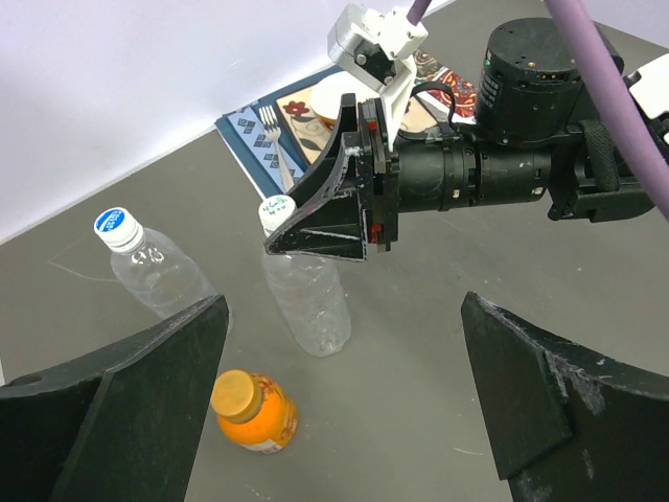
Which direction word would guide someone correctly about where the orange cap located at (237, 392) is relative to the white cap located at (119, 230), right or left?
right

If I tell you to grab whichever is farther right in the image, which do you take, the orange cap located at (237, 392) or the white cap located at (119, 230)?
the orange cap

